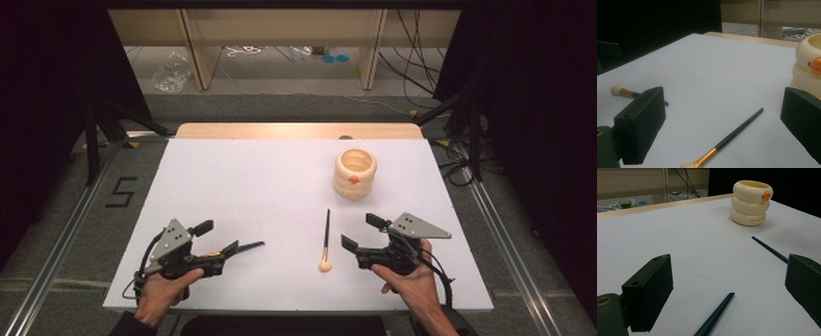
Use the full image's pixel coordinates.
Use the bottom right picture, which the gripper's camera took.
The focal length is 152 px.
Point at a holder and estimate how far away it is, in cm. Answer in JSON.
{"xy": [750, 202], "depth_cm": 36.6}
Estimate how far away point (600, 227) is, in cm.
32.8
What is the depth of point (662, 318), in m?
0.179
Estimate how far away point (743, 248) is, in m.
0.321
